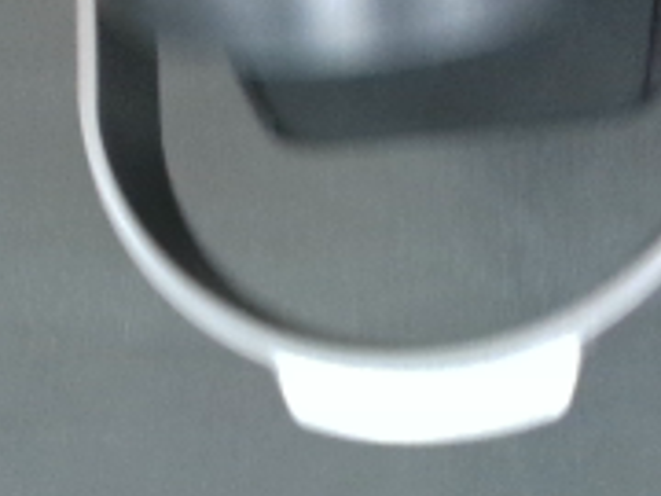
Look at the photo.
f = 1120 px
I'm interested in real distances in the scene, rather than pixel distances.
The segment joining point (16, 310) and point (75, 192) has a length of 5.9 cm.
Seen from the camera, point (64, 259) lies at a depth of 47.8 cm.
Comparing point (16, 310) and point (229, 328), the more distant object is point (16, 310).
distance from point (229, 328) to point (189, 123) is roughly 31.7 cm
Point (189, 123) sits 50.2 cm from the camera.
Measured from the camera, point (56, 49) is 53.0 cm away.
